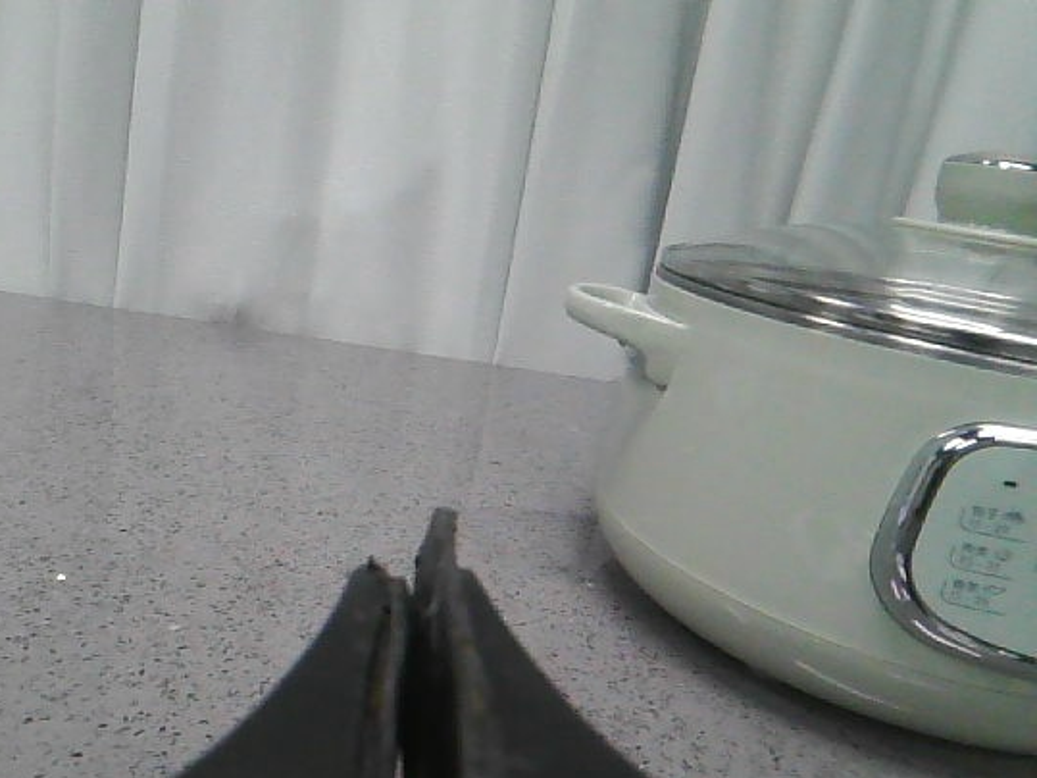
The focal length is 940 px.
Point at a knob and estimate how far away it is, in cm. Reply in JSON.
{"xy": [991, 187], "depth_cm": 35.2}
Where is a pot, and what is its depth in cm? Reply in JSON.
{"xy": [805, 520], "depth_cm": 30.7}
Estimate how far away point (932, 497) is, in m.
0.281
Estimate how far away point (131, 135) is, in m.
0.742
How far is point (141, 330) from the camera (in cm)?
72.9
